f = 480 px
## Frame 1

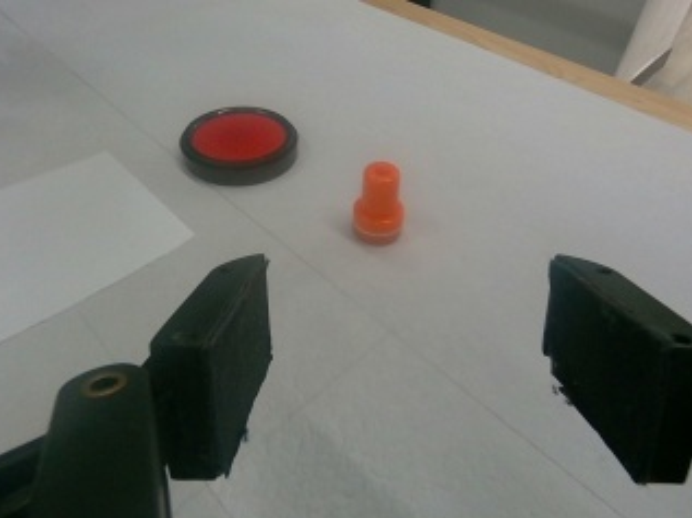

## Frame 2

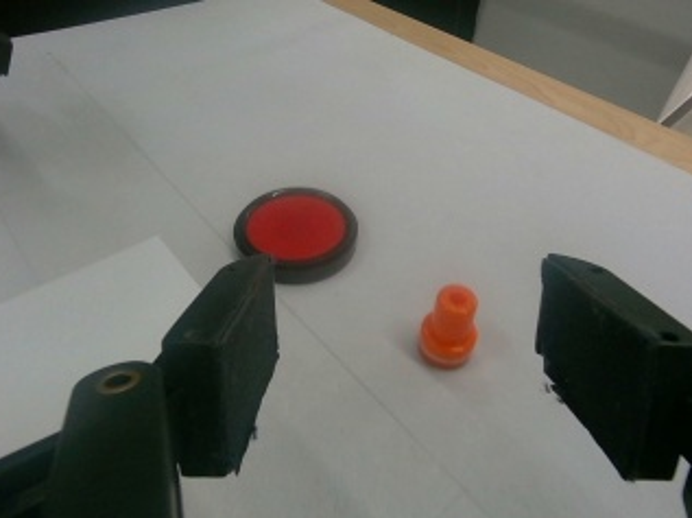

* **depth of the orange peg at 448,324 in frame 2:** 20.5 cm
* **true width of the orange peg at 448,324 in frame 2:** 2.5 cm
